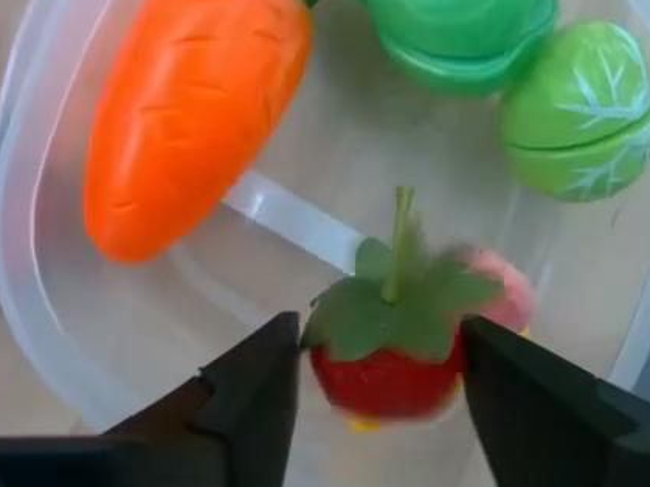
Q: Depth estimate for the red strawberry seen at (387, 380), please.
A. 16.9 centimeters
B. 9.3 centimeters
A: B
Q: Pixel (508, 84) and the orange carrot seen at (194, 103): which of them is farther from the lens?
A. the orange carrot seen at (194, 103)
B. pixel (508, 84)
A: B
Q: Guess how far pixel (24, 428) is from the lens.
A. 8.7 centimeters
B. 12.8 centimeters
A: B
